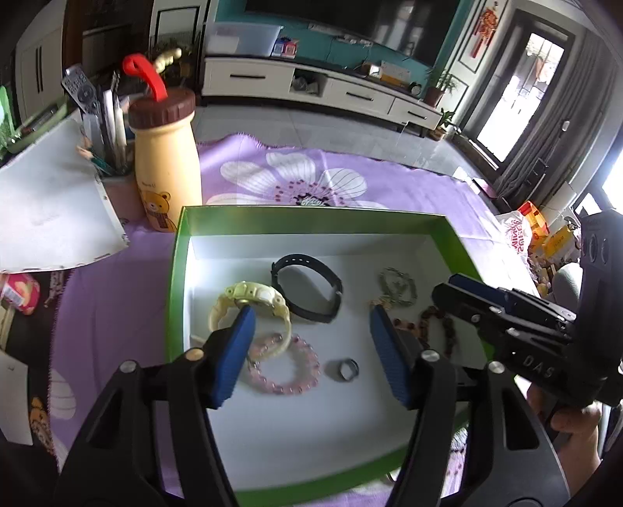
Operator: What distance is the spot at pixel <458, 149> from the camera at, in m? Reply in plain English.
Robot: The distance between the lens and the spot at pixel <458, 149> is 2.3 metres.
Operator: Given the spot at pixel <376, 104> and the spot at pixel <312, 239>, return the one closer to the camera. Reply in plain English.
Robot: Between the spot at pixel <376, 104> and the spot at pixel <312, 239>, the lens is nearest to the spot at pixel <312, 239>.
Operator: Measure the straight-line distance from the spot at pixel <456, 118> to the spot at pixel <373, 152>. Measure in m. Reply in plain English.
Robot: The straight-line distance between the spot at pixel <456, 118> and the spot at pixel <373, 152> is 1.6 metres.
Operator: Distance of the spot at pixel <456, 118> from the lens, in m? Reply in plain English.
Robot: From where the picture was taken, the spot at pixel <456, 118> is about 2.1 metres away.
